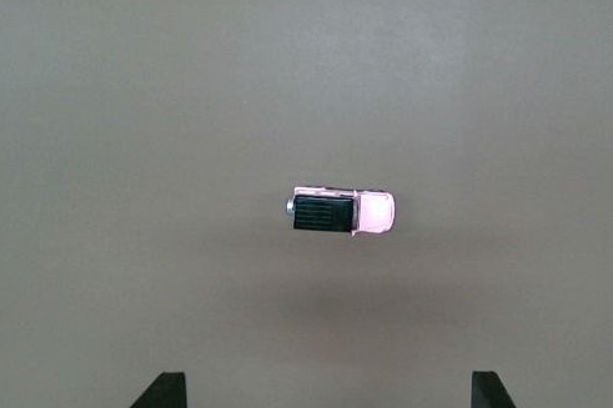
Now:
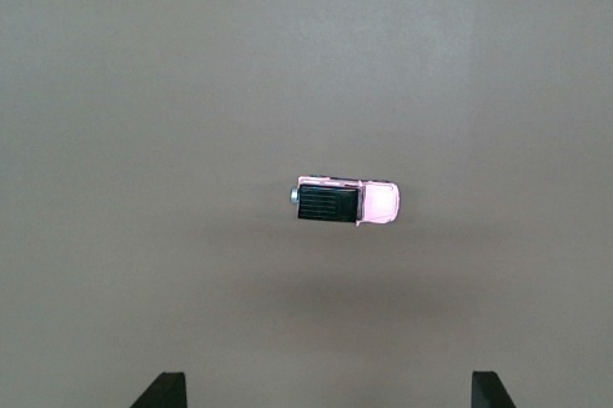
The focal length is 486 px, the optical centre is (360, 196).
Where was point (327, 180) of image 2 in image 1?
[323, 190]
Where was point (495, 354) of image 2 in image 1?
[493, 359]
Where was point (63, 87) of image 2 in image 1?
[60, 101]
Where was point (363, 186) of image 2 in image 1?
[359, 196]
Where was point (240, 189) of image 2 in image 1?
[236, 200]
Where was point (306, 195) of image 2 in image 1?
[302, 205]
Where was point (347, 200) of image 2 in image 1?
[342, 210]
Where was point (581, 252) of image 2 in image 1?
[576, 259]
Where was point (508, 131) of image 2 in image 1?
[502, 140]
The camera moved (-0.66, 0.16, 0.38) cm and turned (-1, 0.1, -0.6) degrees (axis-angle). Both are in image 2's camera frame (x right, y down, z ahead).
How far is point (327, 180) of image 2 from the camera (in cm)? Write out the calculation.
Match in image 1: (323, 190)
Lens distortion: small
Without the rotation = (323, 190) rotated by (1, -0.1, 0.6) degrees = (322, 181)
Disparity in x = 322 - 327 = -5 px, too small to triangulate
Estimated depth: about 59.8 cm
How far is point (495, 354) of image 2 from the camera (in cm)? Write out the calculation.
Match in image 1: (493, 359)
Lens distortion: small
Without the rotation = (493, 359) rotated by (1, -0.1, 0.6) degrees = (490, 351)
Disparity in x = 490 - 495 = -5 px, too small to triangulate
Estimated depth: about 65.4 cm
